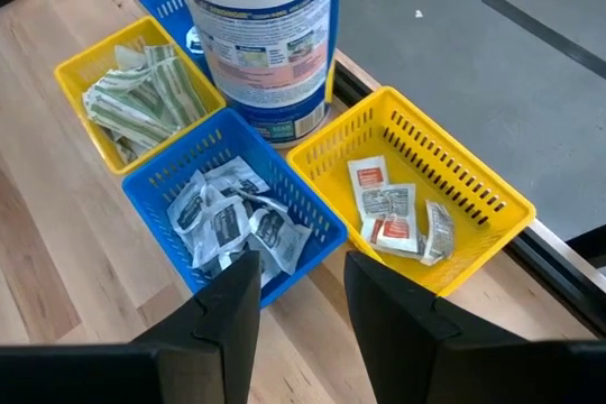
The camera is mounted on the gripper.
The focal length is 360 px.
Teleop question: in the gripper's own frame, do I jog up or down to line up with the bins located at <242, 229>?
Move down.
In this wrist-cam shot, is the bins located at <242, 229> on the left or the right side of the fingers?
Left for the bins located at <242, 229>.
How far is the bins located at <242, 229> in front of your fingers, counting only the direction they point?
15.2 centimetres.
